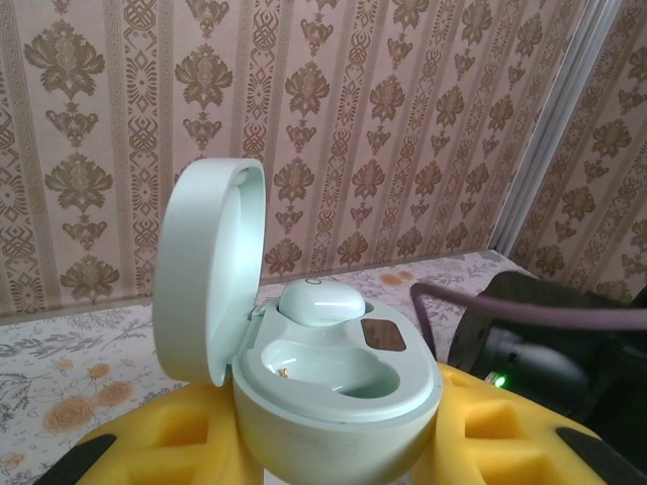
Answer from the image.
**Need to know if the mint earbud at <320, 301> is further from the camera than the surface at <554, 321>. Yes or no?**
no

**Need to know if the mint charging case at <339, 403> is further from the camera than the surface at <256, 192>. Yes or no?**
no

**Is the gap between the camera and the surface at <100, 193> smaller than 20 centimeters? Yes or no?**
no

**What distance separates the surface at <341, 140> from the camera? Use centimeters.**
The surface at <341, 140> sits about 61.5 centimeters away.

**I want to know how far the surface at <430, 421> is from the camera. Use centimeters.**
It's roughly 6.3 centimeters from the lens.

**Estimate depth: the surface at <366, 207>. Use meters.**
Looks like 0.707 meters.

